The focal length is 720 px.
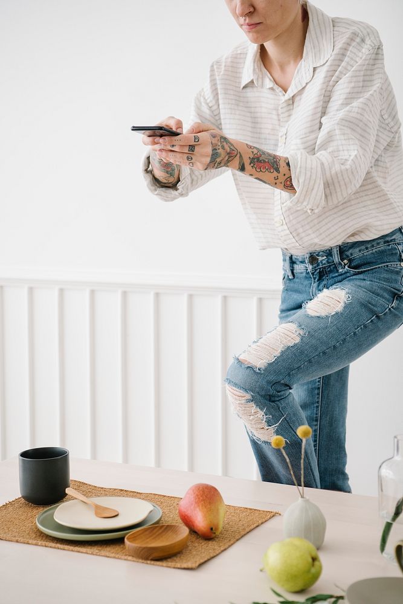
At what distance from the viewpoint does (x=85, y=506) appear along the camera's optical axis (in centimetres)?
111

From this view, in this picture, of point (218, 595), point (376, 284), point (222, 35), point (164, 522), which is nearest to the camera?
point (218, 595)

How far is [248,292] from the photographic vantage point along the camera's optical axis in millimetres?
2207

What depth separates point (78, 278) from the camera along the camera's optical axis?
2.43 m

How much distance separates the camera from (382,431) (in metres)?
2.13

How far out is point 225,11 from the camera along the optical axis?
2.18 m

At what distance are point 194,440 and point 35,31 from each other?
58.4 inches

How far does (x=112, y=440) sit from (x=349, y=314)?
125 cm

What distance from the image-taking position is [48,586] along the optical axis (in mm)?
891

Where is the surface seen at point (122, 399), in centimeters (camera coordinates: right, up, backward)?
(-27, -33, -244)

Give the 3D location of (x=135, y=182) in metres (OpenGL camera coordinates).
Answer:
(-0.22, 0.39, -2.35)

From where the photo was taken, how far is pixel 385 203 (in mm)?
1554

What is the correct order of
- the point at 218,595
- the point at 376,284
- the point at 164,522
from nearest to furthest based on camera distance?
the point at 218,595 → the point at 164,522 → the point at 376,284

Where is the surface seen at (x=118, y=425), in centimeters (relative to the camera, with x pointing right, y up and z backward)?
(-29, -43, -246)

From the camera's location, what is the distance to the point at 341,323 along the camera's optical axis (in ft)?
4.87

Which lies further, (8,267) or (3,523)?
(8,267)

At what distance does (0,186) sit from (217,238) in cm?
84

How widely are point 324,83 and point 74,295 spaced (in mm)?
1244

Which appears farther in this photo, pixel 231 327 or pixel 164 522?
pixel 231 327

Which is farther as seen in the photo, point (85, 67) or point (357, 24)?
point (85, 67)

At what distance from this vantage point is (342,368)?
167 centimetres

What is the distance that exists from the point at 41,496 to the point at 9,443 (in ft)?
5.11

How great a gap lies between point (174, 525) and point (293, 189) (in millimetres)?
742
